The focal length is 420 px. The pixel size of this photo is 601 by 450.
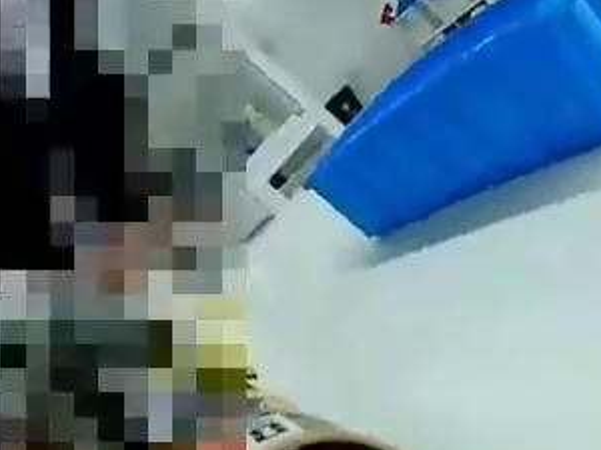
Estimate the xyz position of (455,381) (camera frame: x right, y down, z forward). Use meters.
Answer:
(0.057, 0.059, 0.144)

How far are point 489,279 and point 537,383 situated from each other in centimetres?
6.8

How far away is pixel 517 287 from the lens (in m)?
0.15

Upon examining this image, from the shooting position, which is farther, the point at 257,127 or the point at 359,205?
the point at 257,127

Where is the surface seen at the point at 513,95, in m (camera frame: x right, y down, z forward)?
(0.096, -0.065, 0.176)

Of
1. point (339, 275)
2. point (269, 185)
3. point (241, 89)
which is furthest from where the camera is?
point (241, 89)

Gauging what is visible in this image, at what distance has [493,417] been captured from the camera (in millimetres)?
115

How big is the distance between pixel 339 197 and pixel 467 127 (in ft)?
0.41

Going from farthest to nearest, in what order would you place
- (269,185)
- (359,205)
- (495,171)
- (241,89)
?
(241,89) > (269,185) > (359,205) > (495,171)

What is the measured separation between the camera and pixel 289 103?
1337 millimetres

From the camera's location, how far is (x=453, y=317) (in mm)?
176

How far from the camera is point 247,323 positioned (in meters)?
0.54

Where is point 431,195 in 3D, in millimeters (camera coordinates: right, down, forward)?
(84, -20, 264)

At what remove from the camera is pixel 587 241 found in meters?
0.13

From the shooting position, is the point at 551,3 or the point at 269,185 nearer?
the point at 551,3

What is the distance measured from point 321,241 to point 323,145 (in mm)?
972

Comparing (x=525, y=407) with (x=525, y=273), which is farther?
(x=525, y=273)

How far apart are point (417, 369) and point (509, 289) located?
54 mm

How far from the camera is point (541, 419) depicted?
3.88 inches

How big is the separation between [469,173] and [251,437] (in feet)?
0.63

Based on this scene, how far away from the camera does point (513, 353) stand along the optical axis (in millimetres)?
128

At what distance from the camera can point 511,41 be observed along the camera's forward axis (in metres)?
0.16

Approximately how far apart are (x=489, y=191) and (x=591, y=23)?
0.12 metres
